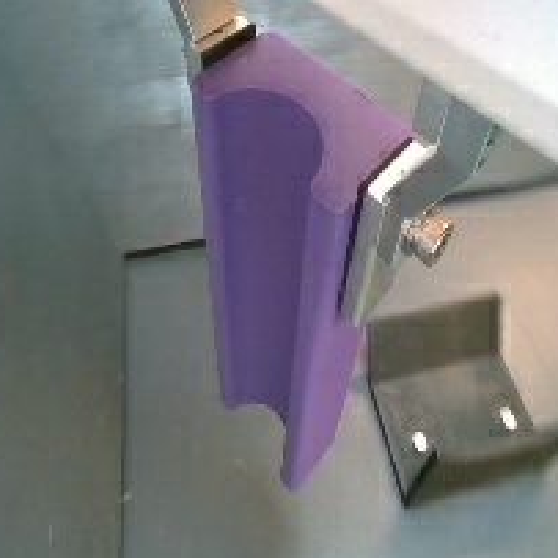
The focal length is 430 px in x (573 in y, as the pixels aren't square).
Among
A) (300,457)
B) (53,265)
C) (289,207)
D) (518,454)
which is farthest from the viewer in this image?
(53,265)

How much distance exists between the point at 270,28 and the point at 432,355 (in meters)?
0.28

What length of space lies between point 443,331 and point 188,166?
0.853ft

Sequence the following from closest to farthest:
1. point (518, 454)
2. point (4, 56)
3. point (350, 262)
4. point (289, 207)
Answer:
point (350, 262)
point (289, 207)
point (518, 454)
point (4, 56)

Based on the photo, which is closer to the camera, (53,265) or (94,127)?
(53,265)

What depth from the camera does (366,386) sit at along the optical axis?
0.37 metres

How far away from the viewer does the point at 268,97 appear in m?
0.14

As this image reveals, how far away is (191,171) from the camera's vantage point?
42.1 centimetres

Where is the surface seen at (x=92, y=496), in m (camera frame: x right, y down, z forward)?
(-0.130, 0.113, 0.287)

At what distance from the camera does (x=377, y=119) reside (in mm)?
130

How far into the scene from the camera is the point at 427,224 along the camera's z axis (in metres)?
0.12

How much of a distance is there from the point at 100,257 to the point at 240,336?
23.2cm

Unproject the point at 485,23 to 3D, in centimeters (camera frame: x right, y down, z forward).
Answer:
(3.1, -2.9, 6.8)

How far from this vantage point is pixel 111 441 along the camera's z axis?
1.043 feet

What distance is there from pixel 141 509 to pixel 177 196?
219mm

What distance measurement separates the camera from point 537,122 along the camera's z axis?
66mm

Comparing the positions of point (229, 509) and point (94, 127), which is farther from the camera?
point (94, 127)

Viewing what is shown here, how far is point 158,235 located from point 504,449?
0.32 m

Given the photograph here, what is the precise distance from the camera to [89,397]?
1.045 feet

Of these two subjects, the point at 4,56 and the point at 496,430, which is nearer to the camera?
the point at 496,430

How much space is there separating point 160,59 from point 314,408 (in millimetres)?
329

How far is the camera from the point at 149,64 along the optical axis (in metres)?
0.41

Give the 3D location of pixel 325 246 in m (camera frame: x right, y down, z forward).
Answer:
(0.013, -0.007, 0.121)
